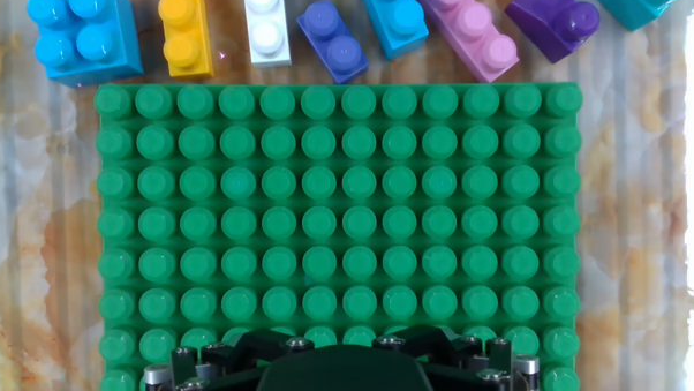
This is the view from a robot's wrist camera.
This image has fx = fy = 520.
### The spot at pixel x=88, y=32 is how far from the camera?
390 millimeters

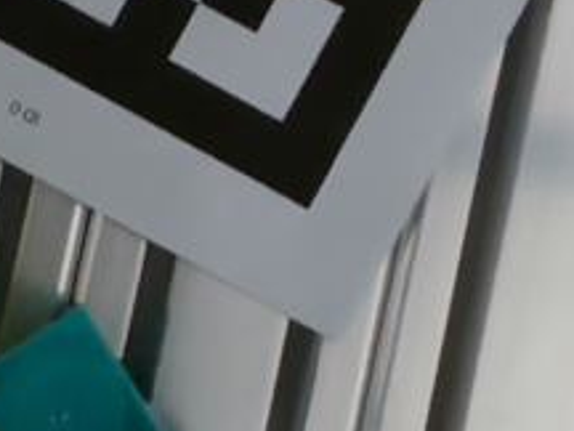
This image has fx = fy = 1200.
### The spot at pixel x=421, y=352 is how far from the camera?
314 millimeters

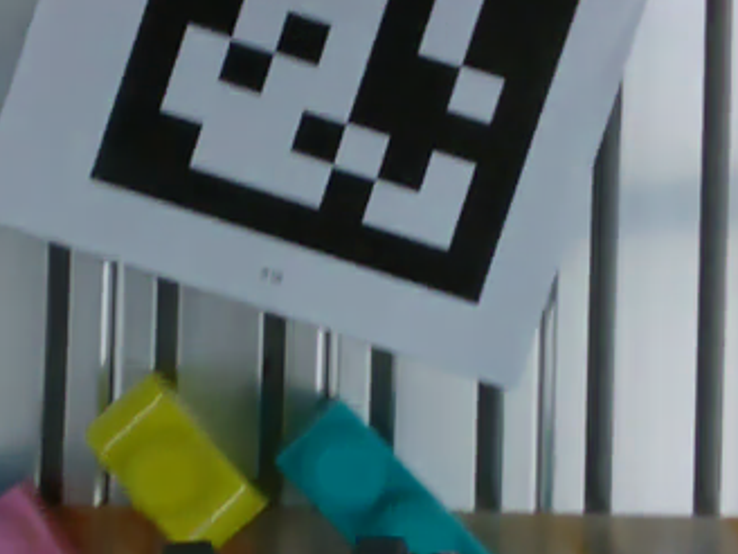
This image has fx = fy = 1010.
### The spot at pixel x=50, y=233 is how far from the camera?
365 millimeters

